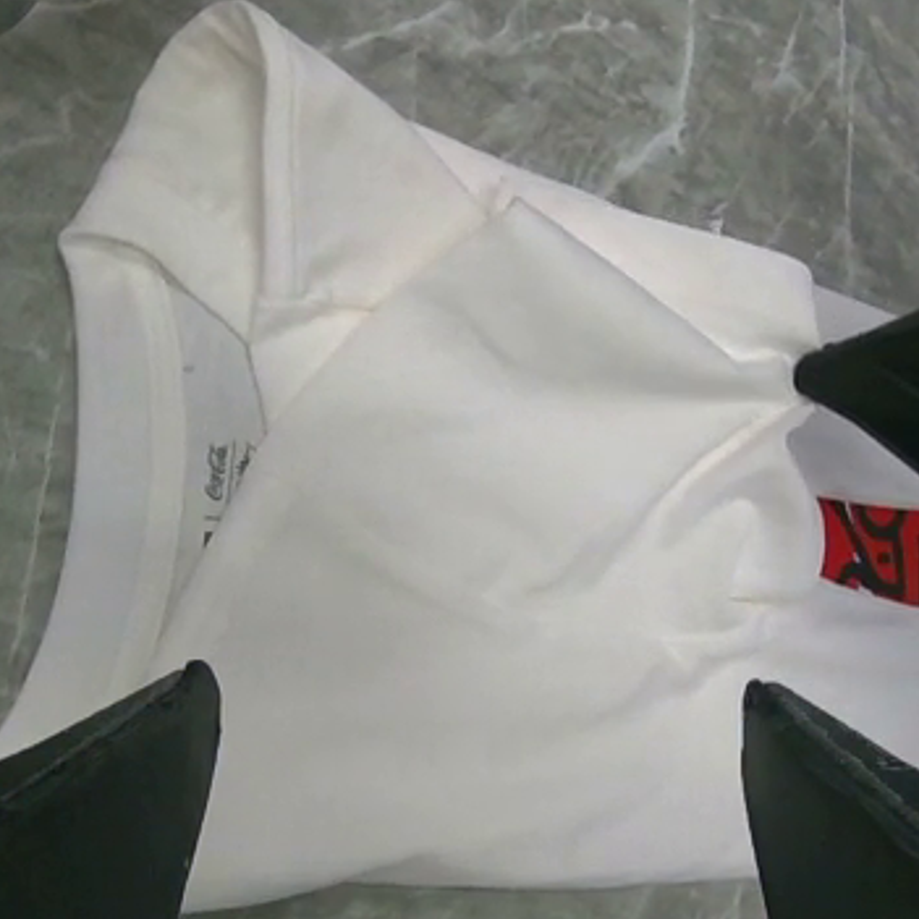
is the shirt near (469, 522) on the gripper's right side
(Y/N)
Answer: N.
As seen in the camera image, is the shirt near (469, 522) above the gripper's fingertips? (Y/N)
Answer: Y.
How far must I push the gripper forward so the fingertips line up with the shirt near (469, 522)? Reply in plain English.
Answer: The remaining forward travel before the fingers are even with the shirt near (469, 522) is 16.0 cm.
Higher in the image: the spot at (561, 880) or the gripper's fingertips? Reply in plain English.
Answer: The gripper's fingertips are higher in the image.
